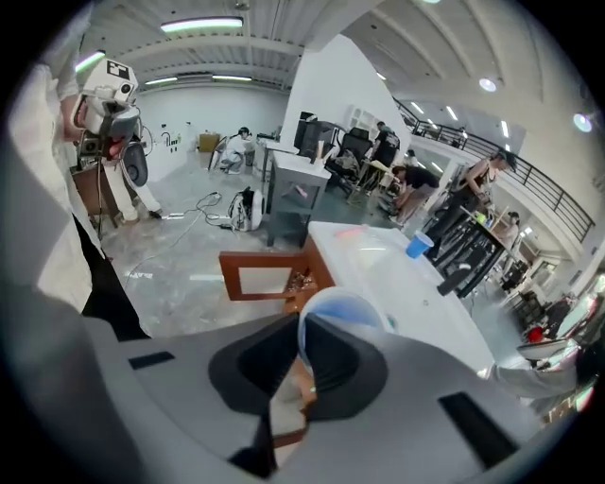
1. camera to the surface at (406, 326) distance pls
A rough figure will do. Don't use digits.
One foot.
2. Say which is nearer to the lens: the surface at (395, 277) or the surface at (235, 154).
The surface at (395, 277).
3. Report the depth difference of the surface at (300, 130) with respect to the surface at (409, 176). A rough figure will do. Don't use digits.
Two feet.
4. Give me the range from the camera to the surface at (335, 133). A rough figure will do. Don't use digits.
Seven feet.
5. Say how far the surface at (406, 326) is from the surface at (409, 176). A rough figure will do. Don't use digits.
Seven feet.
